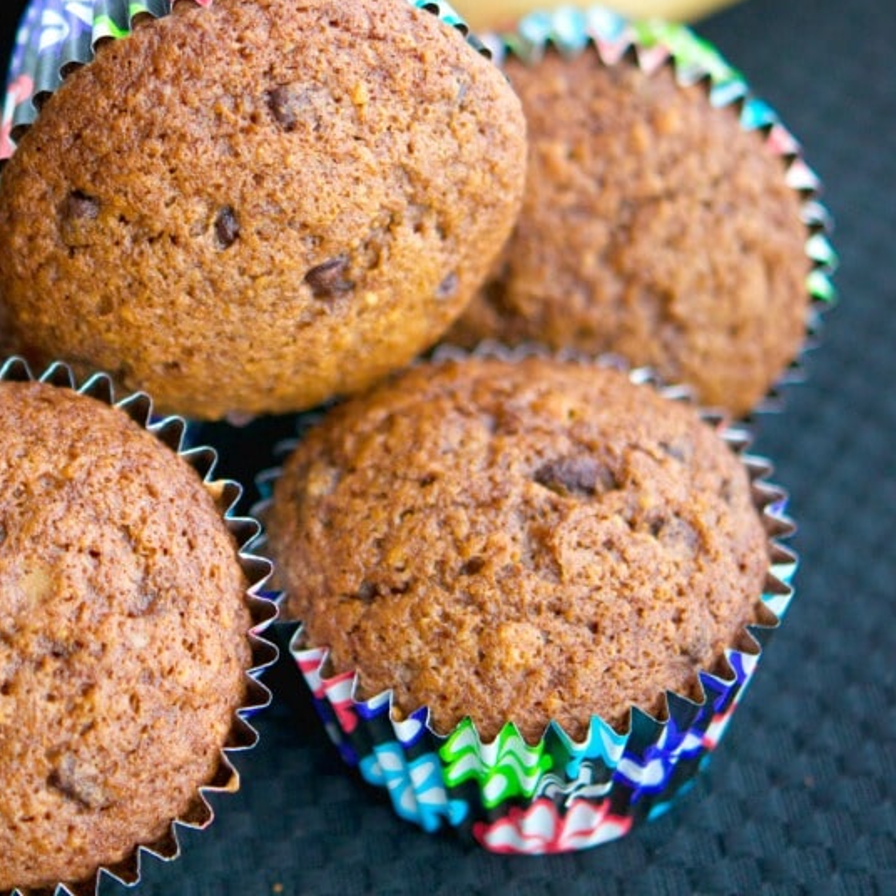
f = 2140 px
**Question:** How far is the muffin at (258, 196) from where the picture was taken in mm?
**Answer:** 265 mm

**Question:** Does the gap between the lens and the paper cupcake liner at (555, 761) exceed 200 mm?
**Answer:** yes

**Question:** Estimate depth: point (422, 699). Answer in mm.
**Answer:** 276 mm

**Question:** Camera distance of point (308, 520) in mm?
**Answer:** 288 mm

